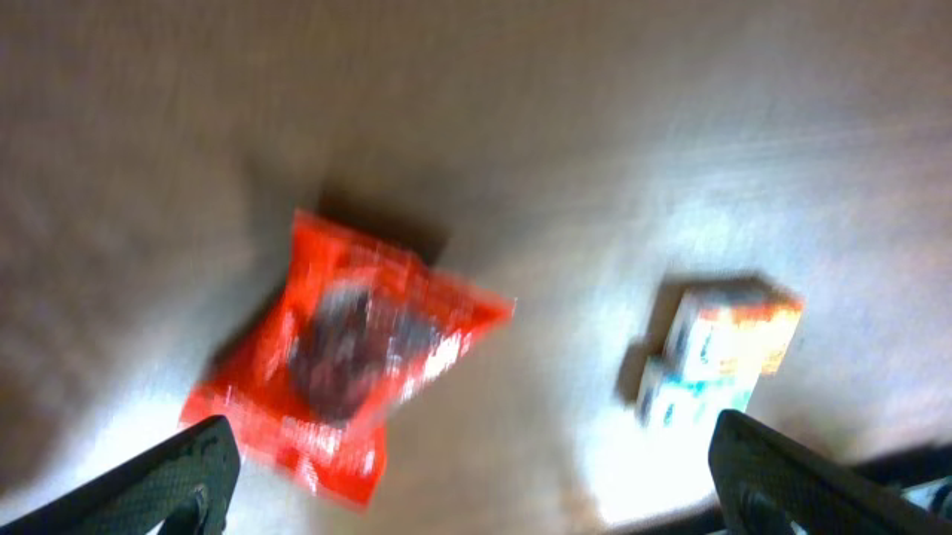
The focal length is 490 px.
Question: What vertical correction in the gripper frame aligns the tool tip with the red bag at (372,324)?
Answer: 5.1 cm down

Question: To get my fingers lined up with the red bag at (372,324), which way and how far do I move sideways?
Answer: 4.9 cm to the left

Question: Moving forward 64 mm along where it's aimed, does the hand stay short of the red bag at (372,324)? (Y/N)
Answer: Y

